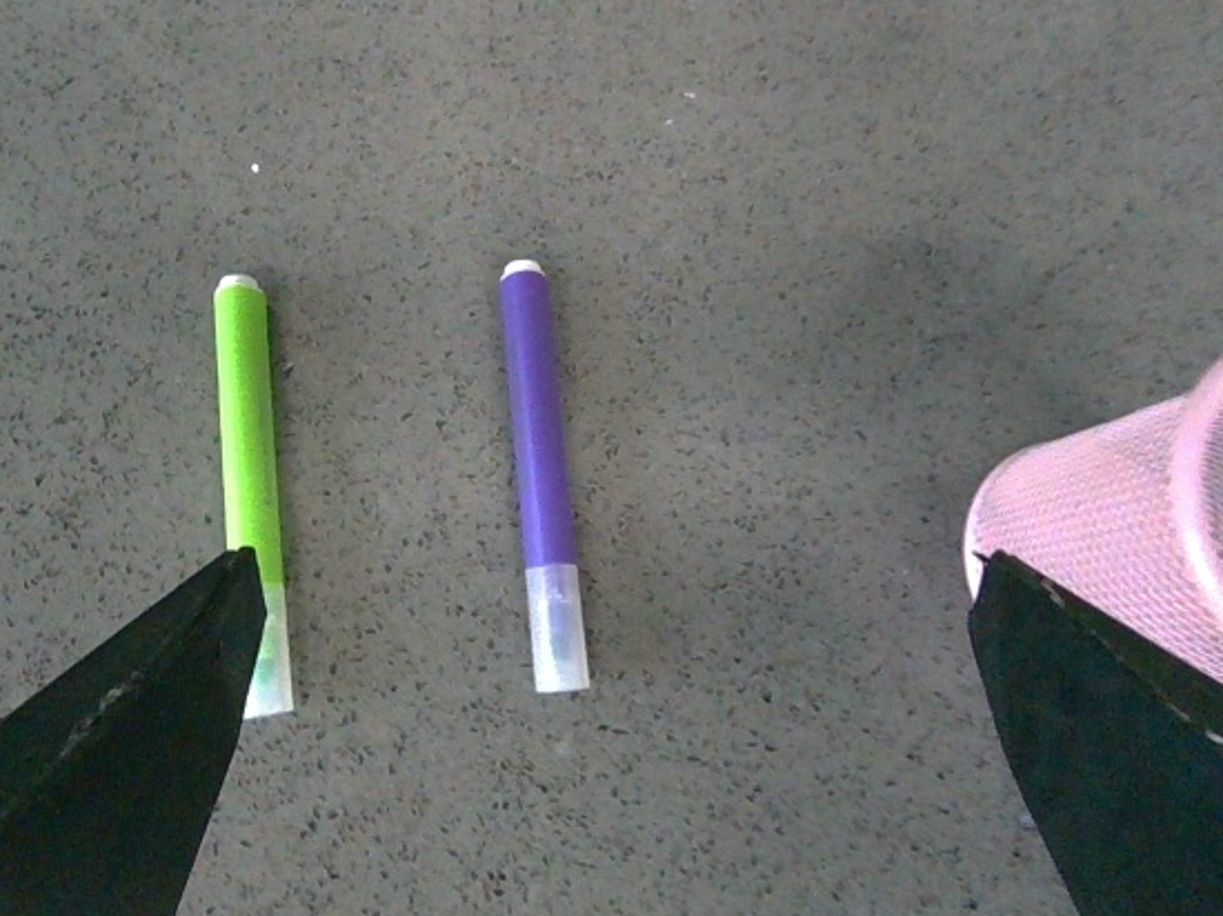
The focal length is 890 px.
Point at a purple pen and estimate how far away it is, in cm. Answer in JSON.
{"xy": [548, 534], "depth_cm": 26.0}
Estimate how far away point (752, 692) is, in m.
0.26
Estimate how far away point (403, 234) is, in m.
0.30
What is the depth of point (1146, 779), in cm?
7.5
